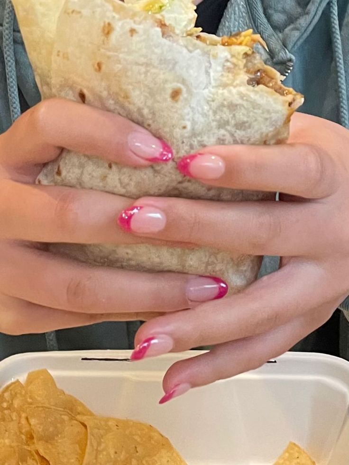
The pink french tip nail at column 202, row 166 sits 25.9 centimetres from the camera.
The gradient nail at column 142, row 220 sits 26.7 centimetres from the camera.
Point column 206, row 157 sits 26.0 centimetres from the camera.
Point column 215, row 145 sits 26.7 centimetres from the camera.
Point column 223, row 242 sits 27.8 centimetres from the camera.
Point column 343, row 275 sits 30.9 centimetres from the camera.
